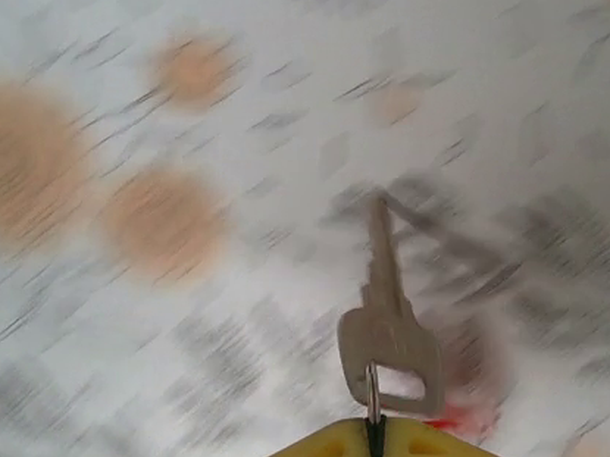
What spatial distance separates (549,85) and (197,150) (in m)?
0.085

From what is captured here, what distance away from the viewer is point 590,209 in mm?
130

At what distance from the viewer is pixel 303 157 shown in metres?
0.140

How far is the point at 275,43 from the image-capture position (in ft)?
0.453

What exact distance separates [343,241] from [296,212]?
14 millimetres

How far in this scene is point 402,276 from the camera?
0.139 metres

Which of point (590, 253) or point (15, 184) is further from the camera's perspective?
point (15, 184)

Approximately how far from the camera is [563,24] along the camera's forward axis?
0.416 feet

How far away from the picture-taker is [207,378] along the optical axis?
0.149 meters

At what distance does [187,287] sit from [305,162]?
43mm

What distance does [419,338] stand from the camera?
0.139m

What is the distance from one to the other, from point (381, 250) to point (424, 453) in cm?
6.6

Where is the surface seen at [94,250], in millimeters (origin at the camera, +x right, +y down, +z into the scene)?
(-52, 6, 150)

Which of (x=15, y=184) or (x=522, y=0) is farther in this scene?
(x=15, y=184)

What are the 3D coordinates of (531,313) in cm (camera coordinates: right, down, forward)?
(5.5, 2.1, 13.5)

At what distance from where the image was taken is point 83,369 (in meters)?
0.154

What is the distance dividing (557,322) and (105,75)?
0.126m

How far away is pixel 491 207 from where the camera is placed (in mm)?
134

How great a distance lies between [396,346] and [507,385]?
0.097 ft

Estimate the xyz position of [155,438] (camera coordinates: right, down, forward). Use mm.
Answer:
(-39, 55, 153)
